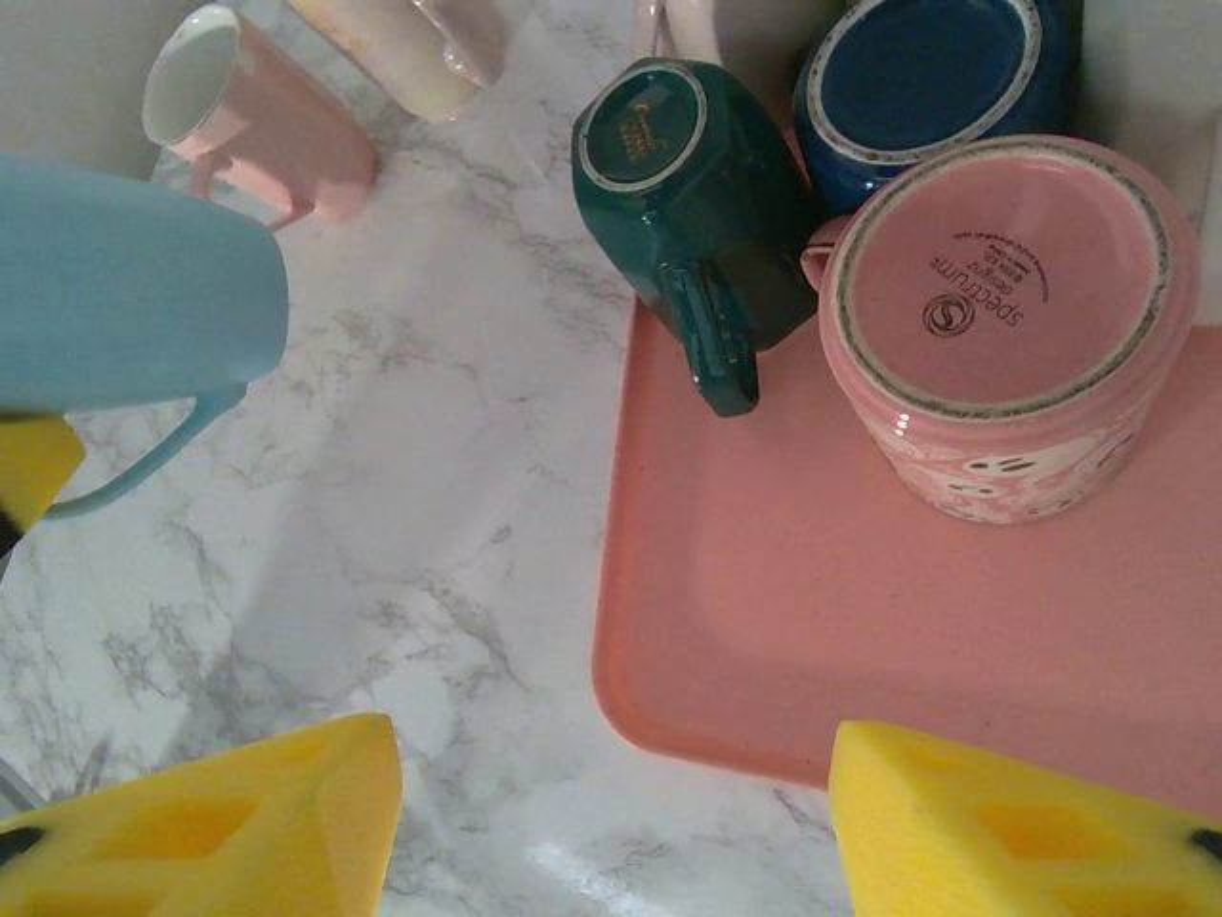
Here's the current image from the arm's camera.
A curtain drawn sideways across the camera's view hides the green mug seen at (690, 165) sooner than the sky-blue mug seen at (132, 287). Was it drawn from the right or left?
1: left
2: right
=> 2
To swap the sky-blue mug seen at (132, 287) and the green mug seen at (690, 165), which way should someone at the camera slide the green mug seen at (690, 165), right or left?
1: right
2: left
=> 2
